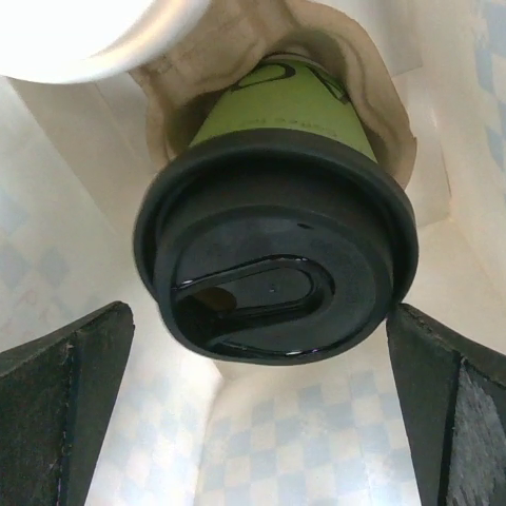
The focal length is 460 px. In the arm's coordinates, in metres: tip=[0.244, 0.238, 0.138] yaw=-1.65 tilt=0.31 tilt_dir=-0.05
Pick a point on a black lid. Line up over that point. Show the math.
Black lid: at (276, 253)
Going straight down, the gripper lands at: (257, 311)
Error right in the image ≈ 0.006 m
Error up in the image ≈ 0.033 m
Image right, in the arm's axes = (cos(yaw), sin(yaw)) = (cos(-1.65), sin(-1.65)) = (-0.079, -0.997)
Image up, in the arm's axes = (-sin(yaw), cos(yaw)) = (0.997, -0.079)
Move = error right * image right + error up * image up = 0.006 * (-0.079, -0.997) + 0.033 * (0.997, -0.079) = (0.032, -0.009) m
New position = tip + move = (0.244, 0.238) + (0.032, -0.009) = (0.276, 0.229) m
Length of the move = sqrt(0.032^2 + (-0.009)^2) = 0.033 m
Lined up before the move (within 0.02 m)? 0.033 >= 0.02, so no
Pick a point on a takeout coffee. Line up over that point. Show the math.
Takeout coffee: at (281, 116)
Going straight down, the gripper lands at: (257, 311)
Error right in the image ≈ 0.007 m
Error up in the image ≈ 0.058 m
Image right, in the arm's axes = (cos(yaw), sin(yaw)) = (cos(-1.65), sin(-1.65)) = (-0.079, -0.997)
Image up, in the arm's axes = (-sin(yaw), cos(yaw)) = (0.997, -0.079)
Move = error right * image right + error up * image up = 0.007 * (-0.079, -0.997) + 0.058 * (0.997, -0.079) = (0.057, -0.012) m
New position = tip + move = (0.244, 0.238) + (0.057, -0.012) = (0.301, 0.226) m
Length of the move = sqrt(0.057^2 + (-0.012)^2) = 0.058 m
Lined up before the move (within 0.02 m)? 0.058 >= 0.02, so no
